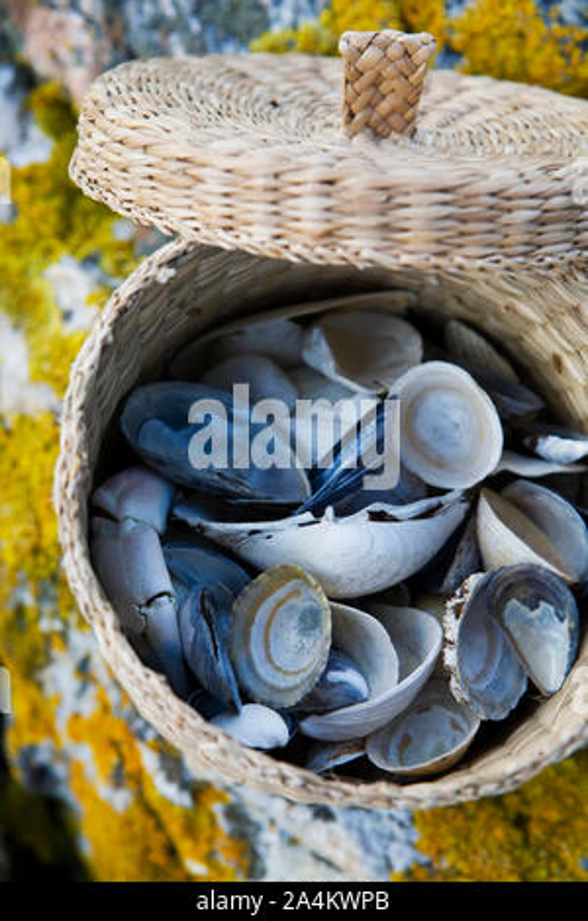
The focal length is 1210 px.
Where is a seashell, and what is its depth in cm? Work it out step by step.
Pixel: (342, 543)
Edge pixels: (181, 520), (459, 524)
Size in pixels = sqrt((459 - 181)^2 + (524 - 520)^2) = 278 px
Physical size ≈ 8.5 cm
Distance = focal length * physical size / size in pixels = 1210 * 8.5 / 278 = 37.0 cm
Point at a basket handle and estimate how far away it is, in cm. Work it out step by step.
Pixel: (383, 81)
Edge pixels: (373, 132), (394, 30)
Size in pixels = sqrt((394 - 373)^2 + (132 - 30)^2) = 104 px
Physical size ≈ 2.8 cm
Distance = focal length * physical size / size in pixels = 1210 * 2.8 / 104 = 32.6 cm
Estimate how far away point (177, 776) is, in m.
0.421
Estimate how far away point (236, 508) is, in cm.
39.4
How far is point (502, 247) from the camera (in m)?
0.302
